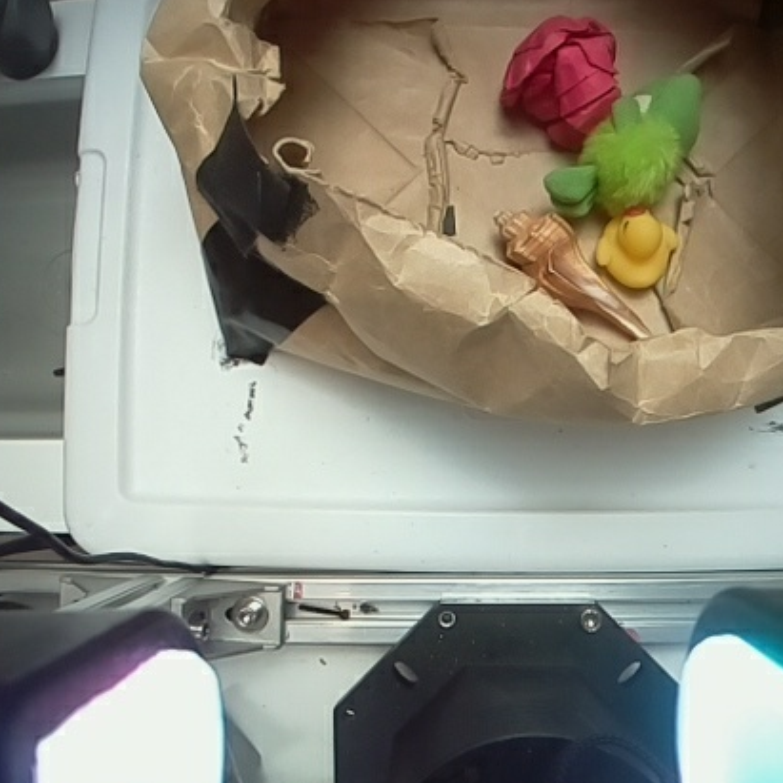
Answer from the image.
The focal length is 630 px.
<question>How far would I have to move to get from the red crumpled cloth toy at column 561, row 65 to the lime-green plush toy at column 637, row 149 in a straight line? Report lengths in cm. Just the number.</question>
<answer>4.7</answer>
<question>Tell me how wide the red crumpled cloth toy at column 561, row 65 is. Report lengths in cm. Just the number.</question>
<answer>4.8</answer>
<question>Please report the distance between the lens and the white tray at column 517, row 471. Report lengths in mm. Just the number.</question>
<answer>282</answer>
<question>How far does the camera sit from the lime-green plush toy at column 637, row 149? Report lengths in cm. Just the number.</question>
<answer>25.1</answer>
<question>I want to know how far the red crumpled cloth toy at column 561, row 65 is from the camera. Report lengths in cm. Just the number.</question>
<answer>25.1</answer>
